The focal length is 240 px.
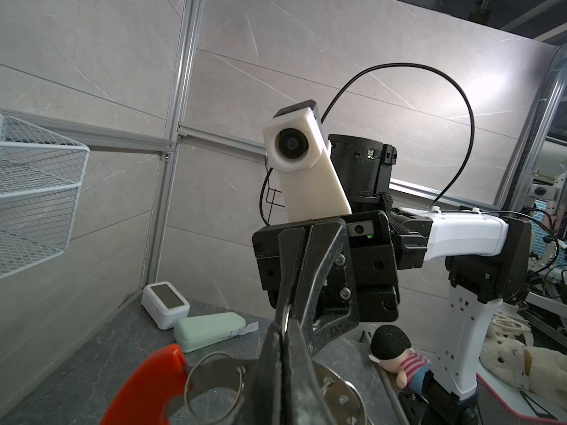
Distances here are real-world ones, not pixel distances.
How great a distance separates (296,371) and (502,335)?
1140 millimetres

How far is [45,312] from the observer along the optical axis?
0.44m

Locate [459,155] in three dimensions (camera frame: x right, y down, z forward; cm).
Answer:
(53.1, -16.2, 71.1)

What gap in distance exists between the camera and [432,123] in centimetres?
69.5

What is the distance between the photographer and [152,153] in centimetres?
64.2

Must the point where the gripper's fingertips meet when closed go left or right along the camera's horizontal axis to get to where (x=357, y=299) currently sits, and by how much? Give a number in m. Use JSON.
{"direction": "right", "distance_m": 0.051}

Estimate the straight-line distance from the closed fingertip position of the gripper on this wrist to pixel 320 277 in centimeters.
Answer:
3.8

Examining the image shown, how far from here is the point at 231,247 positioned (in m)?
0.77

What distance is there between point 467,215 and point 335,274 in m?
0.33

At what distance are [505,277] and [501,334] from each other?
716 mm

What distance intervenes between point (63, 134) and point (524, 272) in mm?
741

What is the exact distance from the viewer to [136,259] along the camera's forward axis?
70.0 centimetres

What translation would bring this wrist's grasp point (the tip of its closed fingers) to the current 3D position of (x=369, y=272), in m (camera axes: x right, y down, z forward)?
(0.059, -0.009, 0.068)

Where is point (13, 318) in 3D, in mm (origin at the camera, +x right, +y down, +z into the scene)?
(-422, 155, 382)

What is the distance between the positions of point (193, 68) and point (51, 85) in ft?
1.33

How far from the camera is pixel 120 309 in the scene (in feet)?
2.07

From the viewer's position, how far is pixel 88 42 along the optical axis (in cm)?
37.9

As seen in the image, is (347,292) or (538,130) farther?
(538,130)

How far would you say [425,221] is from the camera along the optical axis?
291 mm

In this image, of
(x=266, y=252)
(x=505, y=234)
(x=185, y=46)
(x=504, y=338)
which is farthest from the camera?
(x=504, y=338)

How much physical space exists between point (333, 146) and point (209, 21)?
2.172 ft

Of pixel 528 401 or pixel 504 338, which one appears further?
pixel 504 338

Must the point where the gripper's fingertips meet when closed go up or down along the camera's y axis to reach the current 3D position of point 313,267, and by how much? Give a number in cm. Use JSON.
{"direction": "up", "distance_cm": 2.0}

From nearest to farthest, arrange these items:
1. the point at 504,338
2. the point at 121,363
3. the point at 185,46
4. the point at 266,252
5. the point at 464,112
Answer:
the point at 266,252, the point at 121,363, the point at 185,46, the point at 464,112, the point at 504,338

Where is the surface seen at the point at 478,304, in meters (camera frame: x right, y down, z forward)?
(0.322, 0.140, 0.398)

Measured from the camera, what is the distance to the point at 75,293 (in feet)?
1.62

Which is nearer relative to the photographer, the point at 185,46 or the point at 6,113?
the point at 6,113
